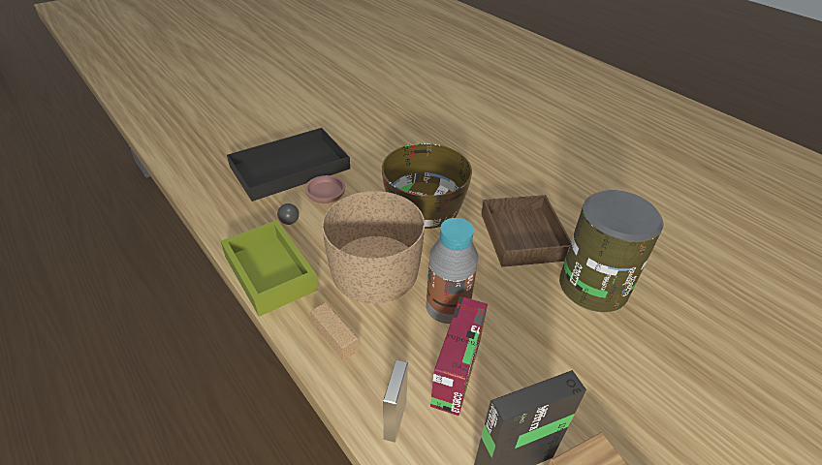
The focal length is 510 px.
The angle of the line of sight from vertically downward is 47°.
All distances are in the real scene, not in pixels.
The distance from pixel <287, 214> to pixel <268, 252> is 5.3 cm.
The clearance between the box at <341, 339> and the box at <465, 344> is 8.1 cm.
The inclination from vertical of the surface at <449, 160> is 7°.
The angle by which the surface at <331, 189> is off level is 1°.
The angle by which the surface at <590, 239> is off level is 90°.
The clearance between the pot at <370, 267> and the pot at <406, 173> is 2.2 cm.
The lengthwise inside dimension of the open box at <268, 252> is 8.8 cm.
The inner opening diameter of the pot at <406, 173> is 10.5 cm.
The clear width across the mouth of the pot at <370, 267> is 10.2 cm.
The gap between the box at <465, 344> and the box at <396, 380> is 2.1 cm.
